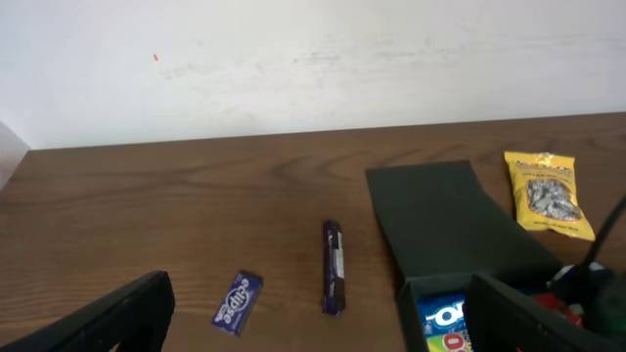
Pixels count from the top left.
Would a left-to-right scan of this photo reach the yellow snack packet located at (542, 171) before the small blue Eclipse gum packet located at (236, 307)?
no
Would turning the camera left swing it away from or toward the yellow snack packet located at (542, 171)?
away from
